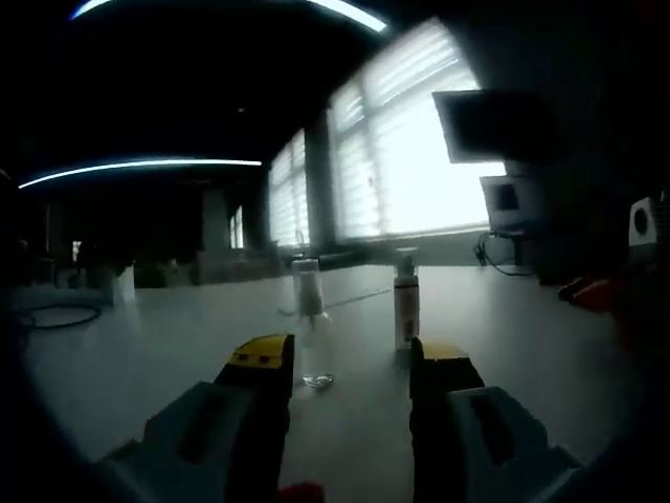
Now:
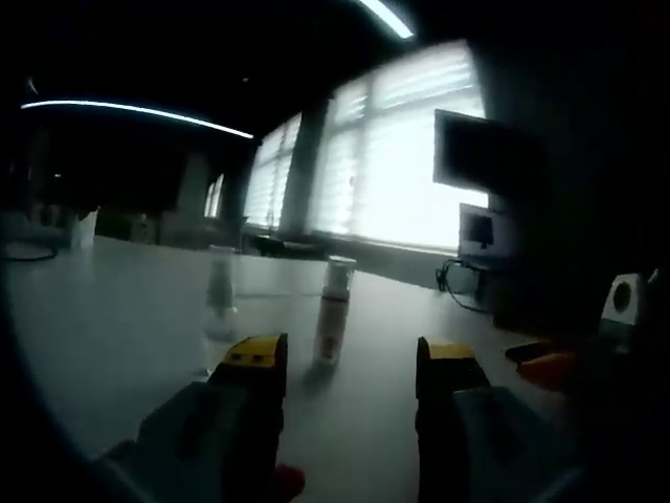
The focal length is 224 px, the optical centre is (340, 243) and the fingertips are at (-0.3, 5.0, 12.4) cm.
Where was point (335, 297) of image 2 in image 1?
[406, 284]
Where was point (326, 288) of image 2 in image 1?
[397, 279]
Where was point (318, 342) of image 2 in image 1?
[400, 327]
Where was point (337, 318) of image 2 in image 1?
[412, 302]
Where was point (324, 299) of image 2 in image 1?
[397, 288]
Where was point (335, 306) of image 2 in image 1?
[408, 292]
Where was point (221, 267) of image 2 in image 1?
[308, 279]
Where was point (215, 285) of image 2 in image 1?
[305, 294]
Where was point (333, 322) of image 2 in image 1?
[410, 306]
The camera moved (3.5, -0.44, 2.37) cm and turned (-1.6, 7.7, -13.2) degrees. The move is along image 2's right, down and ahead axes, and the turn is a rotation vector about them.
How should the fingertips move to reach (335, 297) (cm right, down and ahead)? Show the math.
In image 1: (406, 284)
Lens distortion: too large to triangulate
Depth by eye ≈ 21.4 cm
Right of the camera = (x - centre x) · depth / focal length = (335 - 340) · 21.4 / 224 = -0.5 cm
Down from the camera = (y - centre y) · depth / focal length = (297 - 243) · 21.4 / 224 = 5.2 cm
Offset = (right, down, depth) - fingertips = (-0.5, 5.2, 21.4) - (-0.3, 5.0, 12.4) = (-0.2, 0.2, 9.0) cm
Is that point where the fingertips would close? no
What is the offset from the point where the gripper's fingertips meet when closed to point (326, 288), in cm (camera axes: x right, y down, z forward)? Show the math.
In image 1: (397, 279)
Lens distortion: too large to triangulate
Depth by eye ≈ 21.8 cm
Right of the camera = (x - centre x) · depth / focal length = (326 - 340) · 21.8 / 224 = -1.4 cm
Down from the camera = (y - centre y) · depth / focal length = (288 - 243) · 21.8 / 224 = 4.4 cm
Offset = (right, down, depth) - fingertips = (-1.4, 4.4, 21.8) - (-0.3, 5.0, 12.4) = (-1.1, -0.6, 9.4) cm
Is that point where the fingertips would close? no
